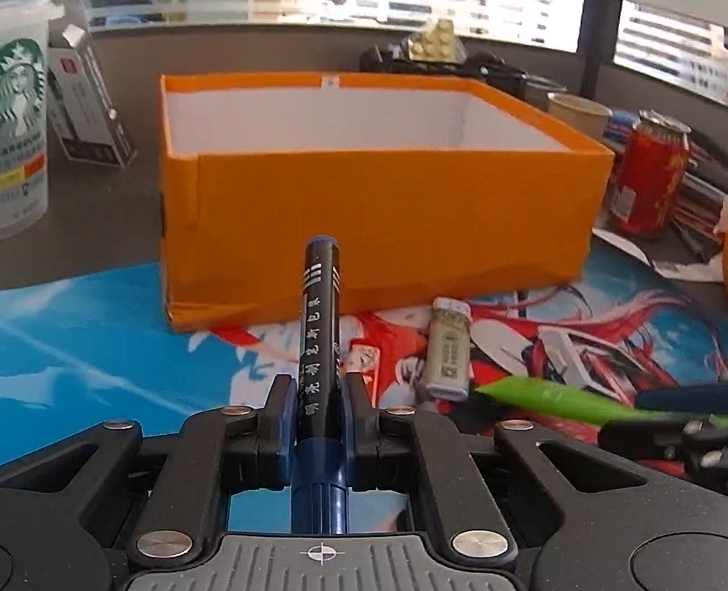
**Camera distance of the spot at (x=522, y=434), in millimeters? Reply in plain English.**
Maybe 92 mm.

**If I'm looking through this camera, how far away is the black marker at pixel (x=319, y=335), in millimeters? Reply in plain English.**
The black marker at pixel (x=319, y=335) sits about 145 mm away.

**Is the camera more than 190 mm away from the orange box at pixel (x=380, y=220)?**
Yep

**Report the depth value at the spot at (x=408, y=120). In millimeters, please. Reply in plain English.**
482 mm.

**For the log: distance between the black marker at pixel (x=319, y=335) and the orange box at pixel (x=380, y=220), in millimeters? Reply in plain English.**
Around 156 mm, point to point.

